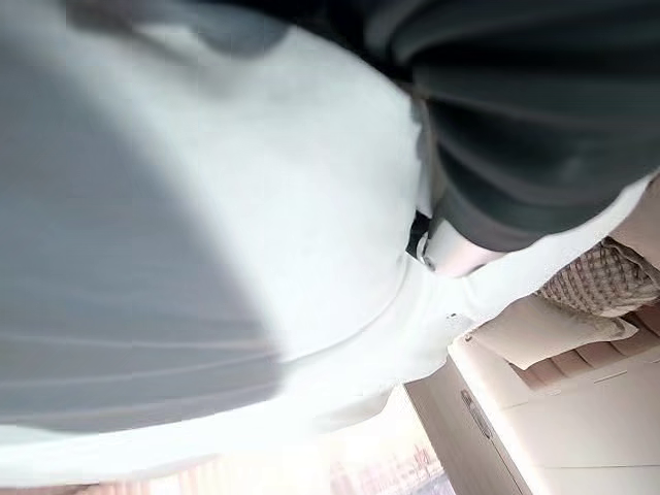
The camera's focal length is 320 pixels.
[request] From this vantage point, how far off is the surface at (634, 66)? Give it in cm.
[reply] 9.3 cm
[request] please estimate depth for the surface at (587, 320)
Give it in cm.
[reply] 113.5 cm
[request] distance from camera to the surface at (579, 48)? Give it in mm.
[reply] 94 mm
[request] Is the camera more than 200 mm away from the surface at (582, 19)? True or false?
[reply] False
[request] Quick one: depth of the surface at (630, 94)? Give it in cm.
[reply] 9.9 cm
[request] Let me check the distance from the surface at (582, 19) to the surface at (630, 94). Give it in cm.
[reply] 3.0 cm
